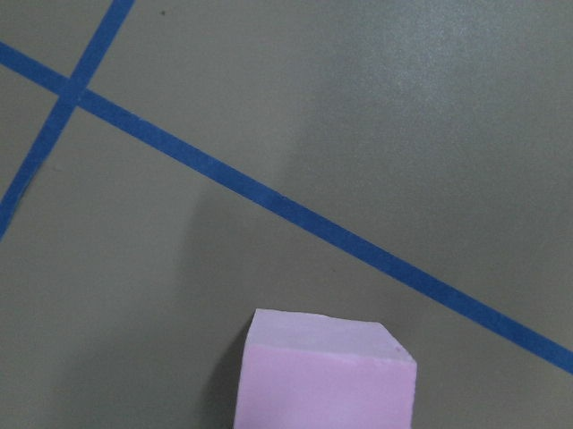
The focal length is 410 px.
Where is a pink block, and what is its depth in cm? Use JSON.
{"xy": [317, 371], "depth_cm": 14.5}
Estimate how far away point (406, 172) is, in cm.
20.7
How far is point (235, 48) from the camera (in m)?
0.208
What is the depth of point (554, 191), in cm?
20.6
